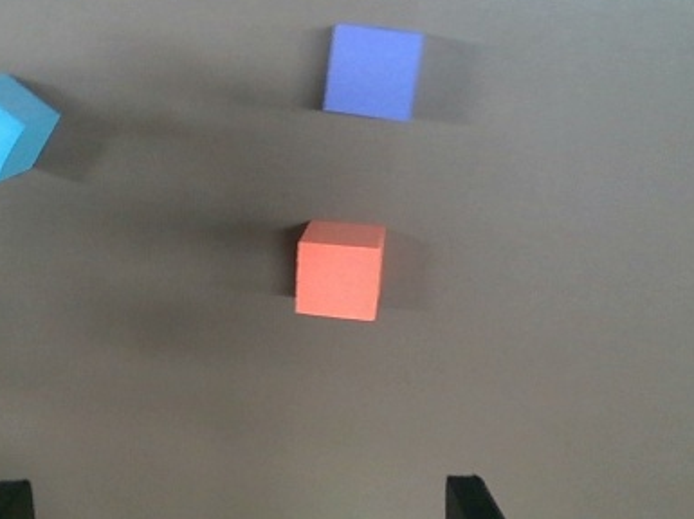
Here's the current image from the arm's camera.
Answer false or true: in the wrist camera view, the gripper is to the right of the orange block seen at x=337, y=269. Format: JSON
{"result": "false"}
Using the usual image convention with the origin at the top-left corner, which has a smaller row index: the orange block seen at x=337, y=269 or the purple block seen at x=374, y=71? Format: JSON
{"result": "the purple block"}
